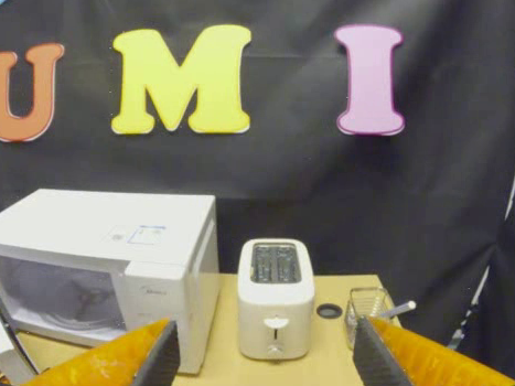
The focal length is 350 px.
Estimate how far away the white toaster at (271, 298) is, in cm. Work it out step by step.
True size ≈ 11.7 cm
Endpoints: (238, 298), (313, 298)
Size in pixels = 313 - 238 = 75 px
Distance = focal length · true size / size in pixels = 350 · 11.7 / 75 = 54.6 cm
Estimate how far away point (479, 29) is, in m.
0.717
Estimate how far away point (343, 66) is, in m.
0.796
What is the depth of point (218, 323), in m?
0.663
